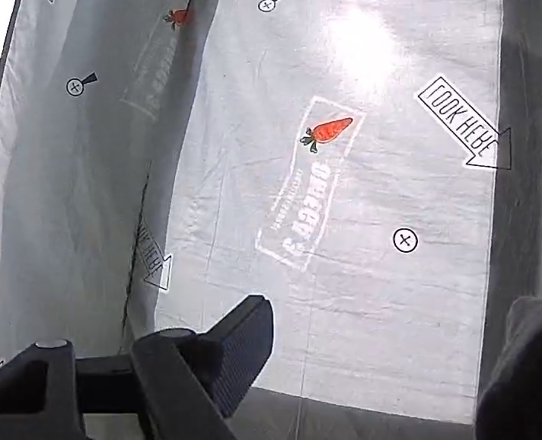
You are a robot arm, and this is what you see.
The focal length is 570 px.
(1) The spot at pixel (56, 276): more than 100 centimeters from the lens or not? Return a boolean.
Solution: false
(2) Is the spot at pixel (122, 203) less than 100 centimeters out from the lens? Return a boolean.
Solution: true
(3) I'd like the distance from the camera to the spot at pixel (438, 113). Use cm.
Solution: about 64.1 centimeters
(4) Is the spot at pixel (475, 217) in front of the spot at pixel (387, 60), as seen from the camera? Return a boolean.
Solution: true
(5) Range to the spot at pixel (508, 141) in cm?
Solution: about 59.1 centimeters
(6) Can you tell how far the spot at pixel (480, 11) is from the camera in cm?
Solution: about 63.2 centimeters
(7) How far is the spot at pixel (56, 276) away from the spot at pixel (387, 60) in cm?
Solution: about 51.3 centimeters
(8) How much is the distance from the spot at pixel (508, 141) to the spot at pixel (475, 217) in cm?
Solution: about 9.3 centimeters
